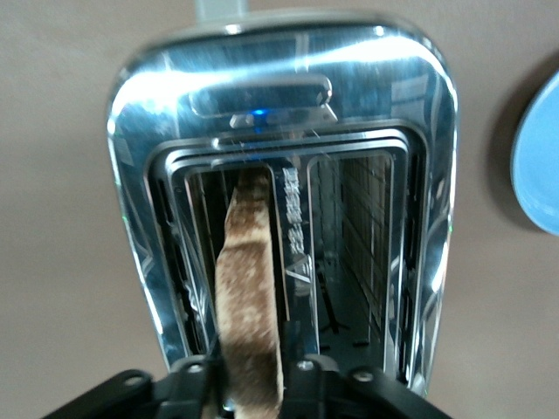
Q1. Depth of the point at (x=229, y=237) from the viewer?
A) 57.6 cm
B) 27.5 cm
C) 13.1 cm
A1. C)

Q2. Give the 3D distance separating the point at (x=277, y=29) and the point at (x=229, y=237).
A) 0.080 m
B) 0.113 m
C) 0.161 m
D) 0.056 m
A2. A)

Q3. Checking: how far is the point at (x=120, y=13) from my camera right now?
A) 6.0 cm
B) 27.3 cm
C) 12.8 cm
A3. B)

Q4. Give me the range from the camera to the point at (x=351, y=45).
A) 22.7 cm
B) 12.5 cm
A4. B)

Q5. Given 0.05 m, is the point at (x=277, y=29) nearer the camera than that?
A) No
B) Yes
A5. A)

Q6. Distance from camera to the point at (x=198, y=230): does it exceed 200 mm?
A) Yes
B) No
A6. B)

